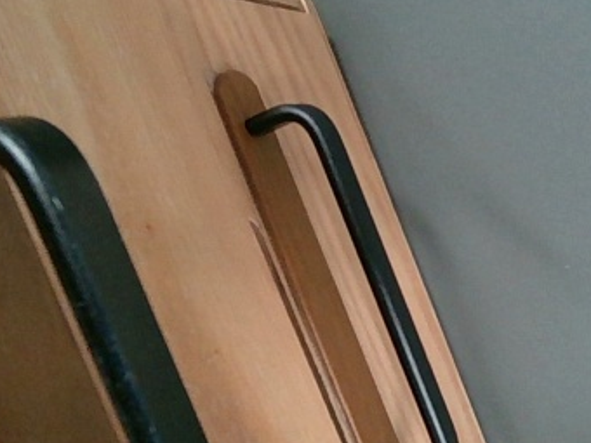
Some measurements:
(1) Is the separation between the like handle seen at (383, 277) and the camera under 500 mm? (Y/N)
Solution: Y
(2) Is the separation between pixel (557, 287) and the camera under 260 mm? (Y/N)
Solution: N
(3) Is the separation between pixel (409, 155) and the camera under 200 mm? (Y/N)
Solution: N
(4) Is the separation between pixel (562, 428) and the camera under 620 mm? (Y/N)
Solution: Y
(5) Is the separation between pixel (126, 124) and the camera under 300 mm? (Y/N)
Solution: Y
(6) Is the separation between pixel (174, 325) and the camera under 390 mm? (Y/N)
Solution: Y
